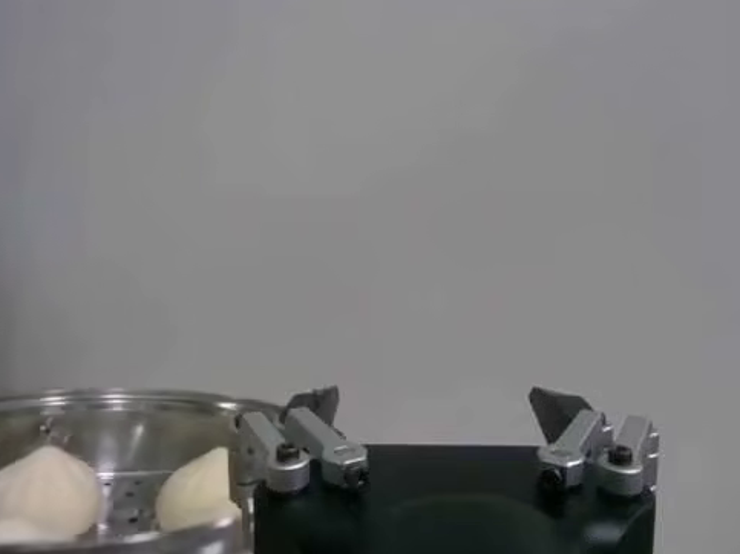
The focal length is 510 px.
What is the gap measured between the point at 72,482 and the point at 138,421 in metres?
0.113

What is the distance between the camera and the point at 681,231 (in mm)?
495

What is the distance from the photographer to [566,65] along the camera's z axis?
0.575 m

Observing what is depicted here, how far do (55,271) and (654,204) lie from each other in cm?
101.9

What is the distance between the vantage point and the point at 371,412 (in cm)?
64.9

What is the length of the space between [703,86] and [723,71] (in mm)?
23

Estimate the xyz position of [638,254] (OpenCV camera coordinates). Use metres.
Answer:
(0.284, -0.024, 0.514)

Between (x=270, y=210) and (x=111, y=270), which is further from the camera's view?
(x=111, y=270)

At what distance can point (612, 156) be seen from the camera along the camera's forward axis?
53.8 centimetres

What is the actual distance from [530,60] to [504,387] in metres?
0.389

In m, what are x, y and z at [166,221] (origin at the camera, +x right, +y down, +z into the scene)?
(-0.339, -0.093, 0.882)

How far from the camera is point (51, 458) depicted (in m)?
0.356

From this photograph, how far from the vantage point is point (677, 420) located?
1.568 ft

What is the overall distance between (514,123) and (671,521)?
46.1 centimetres

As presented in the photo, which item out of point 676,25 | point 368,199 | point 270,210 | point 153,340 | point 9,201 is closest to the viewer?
point 676,25

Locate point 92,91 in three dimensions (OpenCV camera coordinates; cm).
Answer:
(-47.5, -32.0, 91.6)

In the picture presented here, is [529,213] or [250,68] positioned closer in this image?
[529,213]

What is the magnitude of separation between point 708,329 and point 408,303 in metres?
0.333

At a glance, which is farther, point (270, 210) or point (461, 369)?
point (270, 210)

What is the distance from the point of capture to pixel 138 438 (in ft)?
1.508

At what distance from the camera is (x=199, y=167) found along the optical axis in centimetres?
85.9

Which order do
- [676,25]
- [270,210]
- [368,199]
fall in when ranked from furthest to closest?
[270,210], [368,199], [676,25]

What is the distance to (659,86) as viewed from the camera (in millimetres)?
522
